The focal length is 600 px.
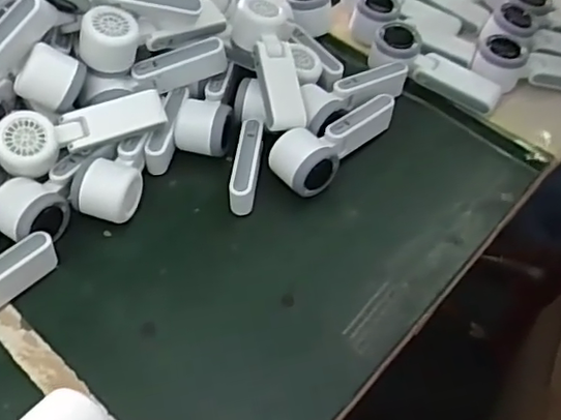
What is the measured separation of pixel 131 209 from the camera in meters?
0.61

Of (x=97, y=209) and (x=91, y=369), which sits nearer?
(x=91, y=369)

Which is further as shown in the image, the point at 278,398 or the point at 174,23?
the point at 174,23

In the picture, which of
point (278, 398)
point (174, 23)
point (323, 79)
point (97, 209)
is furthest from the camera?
point (323, 79)

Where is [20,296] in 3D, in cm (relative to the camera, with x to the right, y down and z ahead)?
(-24.3, 8.0, 56.1)

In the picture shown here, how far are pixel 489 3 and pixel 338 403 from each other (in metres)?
0.59

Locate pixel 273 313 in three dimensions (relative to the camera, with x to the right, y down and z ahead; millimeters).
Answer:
(-6, 96, 565)

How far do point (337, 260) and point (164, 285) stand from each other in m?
0.17

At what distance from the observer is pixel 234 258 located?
1.944ft

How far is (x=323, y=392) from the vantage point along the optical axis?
20.61 inches

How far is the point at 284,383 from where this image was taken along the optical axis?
1.731ft

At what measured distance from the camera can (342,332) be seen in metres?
0.55

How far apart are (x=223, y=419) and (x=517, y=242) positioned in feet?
2.45

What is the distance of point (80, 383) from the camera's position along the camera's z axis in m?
0.51

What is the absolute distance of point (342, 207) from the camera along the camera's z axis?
2.161ft

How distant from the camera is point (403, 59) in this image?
0.73 meters

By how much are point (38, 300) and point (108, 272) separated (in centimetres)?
6.7

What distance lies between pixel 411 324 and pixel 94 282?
30.1cm

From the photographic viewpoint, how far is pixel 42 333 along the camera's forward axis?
541 millimetres

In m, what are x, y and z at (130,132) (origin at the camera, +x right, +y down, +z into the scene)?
(-0.153, -0.079, 0.609)

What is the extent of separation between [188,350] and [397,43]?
439 mm

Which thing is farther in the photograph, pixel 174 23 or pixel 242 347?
pixel 174 23

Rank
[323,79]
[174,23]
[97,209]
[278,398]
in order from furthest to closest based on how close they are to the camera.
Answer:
[323,79]
[174,23]
[97,209]
[278,398]
